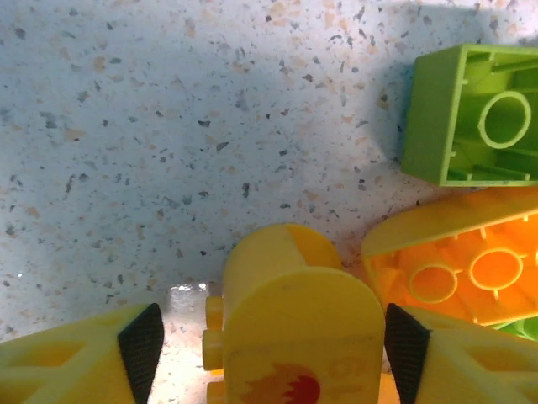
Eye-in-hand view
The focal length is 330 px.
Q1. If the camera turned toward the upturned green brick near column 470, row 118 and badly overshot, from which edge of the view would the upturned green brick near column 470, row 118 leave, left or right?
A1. left

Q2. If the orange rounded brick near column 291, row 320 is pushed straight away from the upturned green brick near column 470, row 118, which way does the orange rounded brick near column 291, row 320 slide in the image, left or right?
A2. left

